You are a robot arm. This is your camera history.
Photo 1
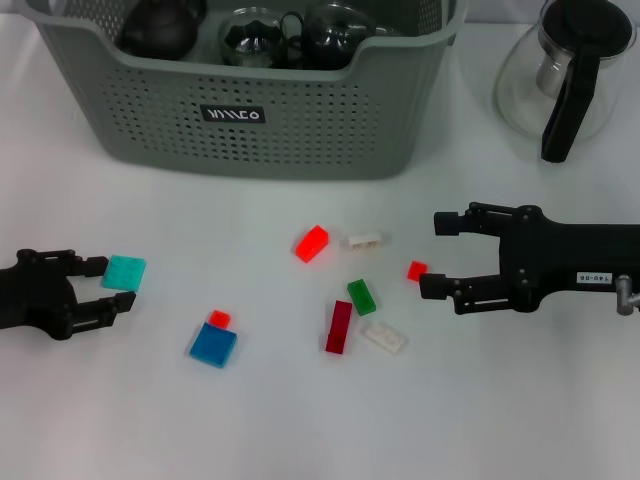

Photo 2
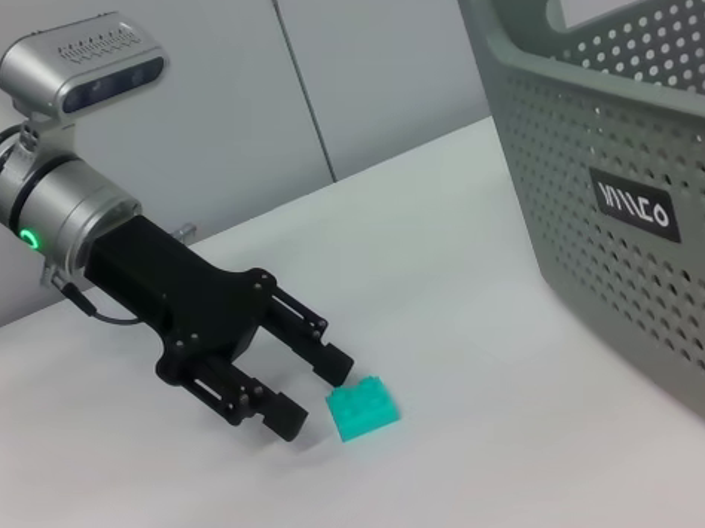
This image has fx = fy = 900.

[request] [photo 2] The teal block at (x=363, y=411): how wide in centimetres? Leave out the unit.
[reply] 3.3
